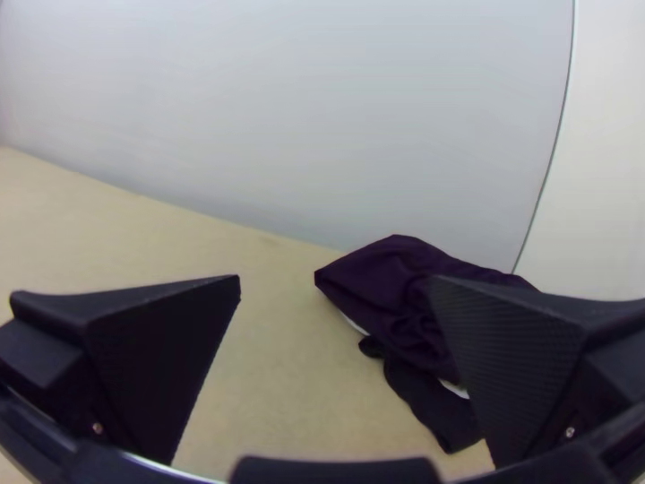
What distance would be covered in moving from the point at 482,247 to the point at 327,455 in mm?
626

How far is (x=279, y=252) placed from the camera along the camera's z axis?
490mm

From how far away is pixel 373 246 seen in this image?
1.349ft

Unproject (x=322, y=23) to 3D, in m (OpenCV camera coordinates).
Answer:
(-0.006, -0.419, 0.488)

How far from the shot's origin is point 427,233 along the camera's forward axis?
646mm

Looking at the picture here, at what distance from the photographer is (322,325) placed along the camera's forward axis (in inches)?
13.42

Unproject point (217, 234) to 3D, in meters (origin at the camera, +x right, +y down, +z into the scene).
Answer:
(-0.172, -0.010, 0.483)

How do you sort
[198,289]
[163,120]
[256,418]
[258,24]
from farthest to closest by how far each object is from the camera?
1. [163,120]
2. [258,24]
3. [256,418]
4. [198,289]

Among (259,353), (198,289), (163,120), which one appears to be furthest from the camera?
(163,120)

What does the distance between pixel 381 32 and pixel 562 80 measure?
487 millimetres

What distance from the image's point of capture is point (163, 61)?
50.0 cm

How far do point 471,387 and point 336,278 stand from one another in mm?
279

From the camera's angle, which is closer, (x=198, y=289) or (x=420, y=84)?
(x=198, y=289)

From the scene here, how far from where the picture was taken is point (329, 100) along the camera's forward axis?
54.5 cm

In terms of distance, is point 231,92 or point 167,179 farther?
point 167,179

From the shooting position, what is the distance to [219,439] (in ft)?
0.569

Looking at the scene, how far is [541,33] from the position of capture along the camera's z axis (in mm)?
471

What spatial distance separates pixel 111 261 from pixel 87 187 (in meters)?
0.291

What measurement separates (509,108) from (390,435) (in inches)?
26.31

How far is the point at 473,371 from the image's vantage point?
0.077m

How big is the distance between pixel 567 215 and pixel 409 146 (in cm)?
44.5

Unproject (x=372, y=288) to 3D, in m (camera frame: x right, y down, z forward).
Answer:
(0.054, 0.051, 0.332)
